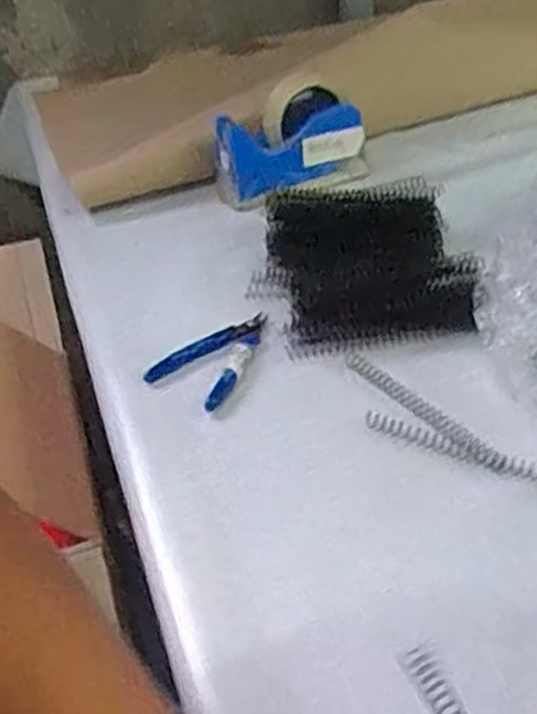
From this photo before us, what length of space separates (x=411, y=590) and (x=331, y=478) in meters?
0.103

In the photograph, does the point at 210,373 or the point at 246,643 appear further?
the point at 210,373

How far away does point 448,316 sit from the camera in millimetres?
640

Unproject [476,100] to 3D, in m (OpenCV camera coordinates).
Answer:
(0.268, -0.330, 1.019)

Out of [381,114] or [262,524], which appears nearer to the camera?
[262,524]

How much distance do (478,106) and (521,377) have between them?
545 millimetres

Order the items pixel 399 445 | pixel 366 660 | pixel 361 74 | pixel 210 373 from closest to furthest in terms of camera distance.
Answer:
1. pixel 366 660
2. pixel 399 445
3. pixel 210 373
4. pixel 361 74

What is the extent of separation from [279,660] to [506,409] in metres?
0.250

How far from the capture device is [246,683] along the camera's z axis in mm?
427

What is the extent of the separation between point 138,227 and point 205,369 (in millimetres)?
277

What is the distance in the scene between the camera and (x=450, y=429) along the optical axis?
555mm

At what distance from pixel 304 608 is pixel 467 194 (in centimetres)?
50.6

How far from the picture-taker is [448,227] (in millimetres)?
760

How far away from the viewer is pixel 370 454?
21.58 inches

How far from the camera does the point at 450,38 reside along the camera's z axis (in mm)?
960

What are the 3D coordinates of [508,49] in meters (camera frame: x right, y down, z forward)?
(0.299, -0.383, 0.985)

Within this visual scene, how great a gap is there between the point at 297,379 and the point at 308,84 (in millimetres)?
363

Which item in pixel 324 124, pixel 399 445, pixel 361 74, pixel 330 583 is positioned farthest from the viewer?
pixel 361 74

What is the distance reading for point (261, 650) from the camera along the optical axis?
1.450 feet

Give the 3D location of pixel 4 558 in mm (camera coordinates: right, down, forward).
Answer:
(-112, 87, 349)

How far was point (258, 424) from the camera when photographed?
0.588m

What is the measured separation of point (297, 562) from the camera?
487mm

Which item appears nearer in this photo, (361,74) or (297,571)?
(297,571)
